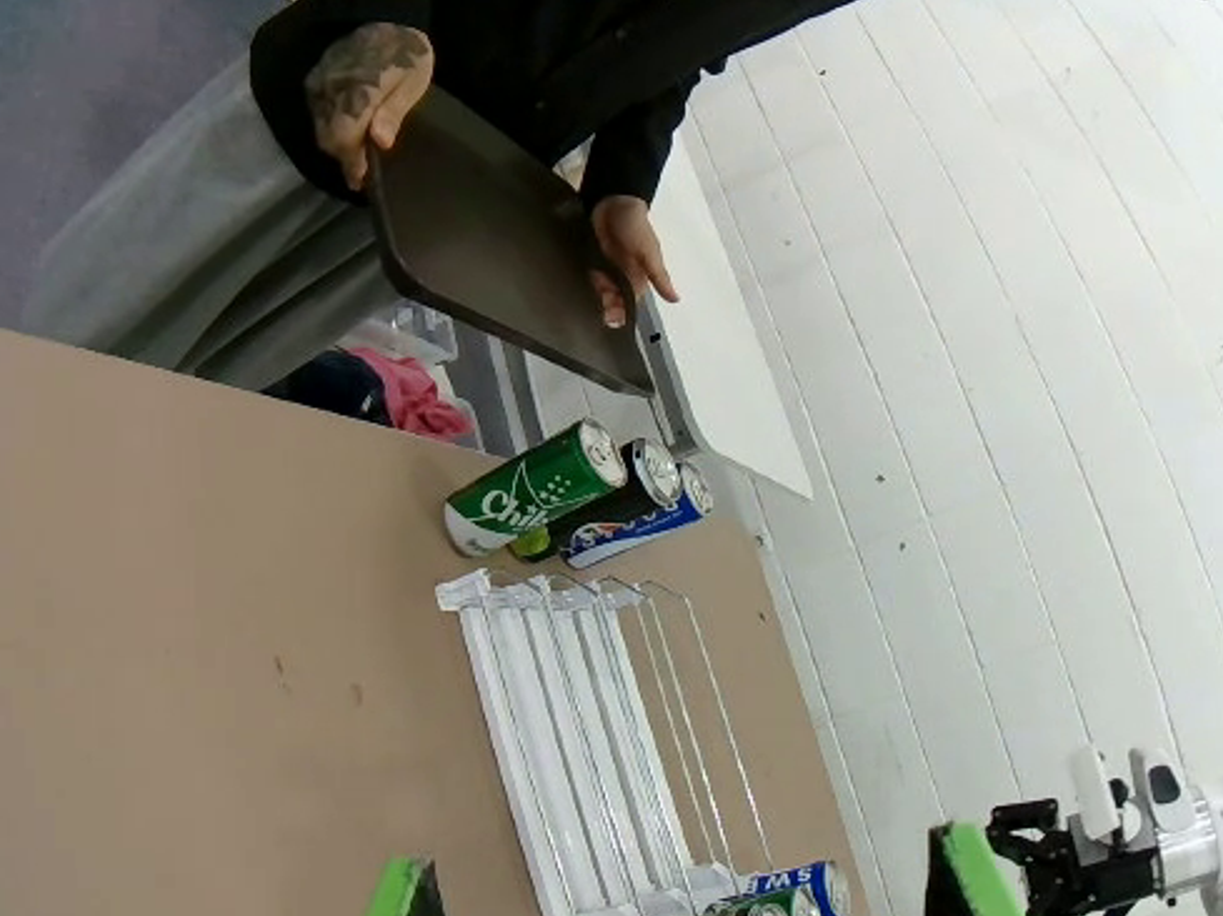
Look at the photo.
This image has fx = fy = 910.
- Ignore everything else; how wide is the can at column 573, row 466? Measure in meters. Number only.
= 0.049
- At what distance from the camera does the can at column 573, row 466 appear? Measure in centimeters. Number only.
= 58.1
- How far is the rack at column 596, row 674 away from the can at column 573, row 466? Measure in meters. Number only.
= 0.212
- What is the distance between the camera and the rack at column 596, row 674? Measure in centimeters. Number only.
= 73.2
